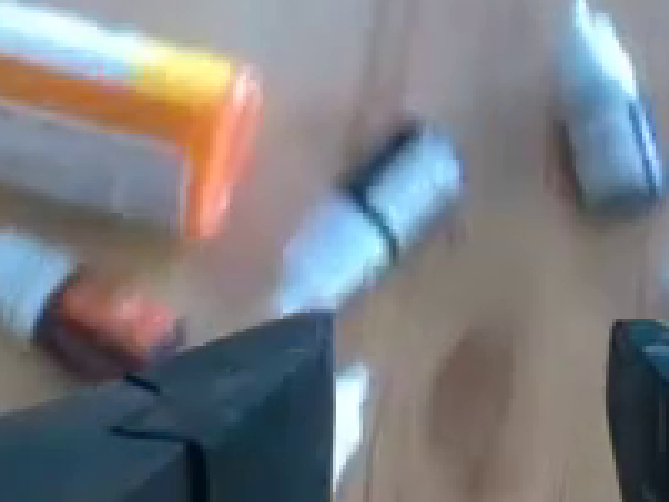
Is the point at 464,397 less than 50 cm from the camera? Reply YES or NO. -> YES.
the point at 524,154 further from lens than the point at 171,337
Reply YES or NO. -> YES.
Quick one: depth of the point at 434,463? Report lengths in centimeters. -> 21.7
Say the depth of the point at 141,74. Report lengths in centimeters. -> 20.1
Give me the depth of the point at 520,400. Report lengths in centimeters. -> 22.2
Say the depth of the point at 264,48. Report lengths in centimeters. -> 24.3
